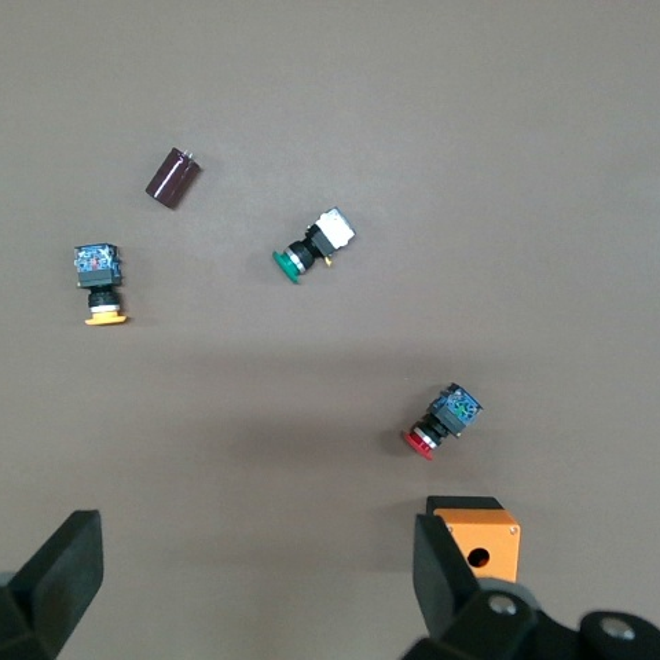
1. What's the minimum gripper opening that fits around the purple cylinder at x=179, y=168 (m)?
0.031 m wide.
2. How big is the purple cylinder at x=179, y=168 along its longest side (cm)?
My estimate is 5.5 cm.
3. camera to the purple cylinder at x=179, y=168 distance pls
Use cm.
It's about 50.4 cm away.
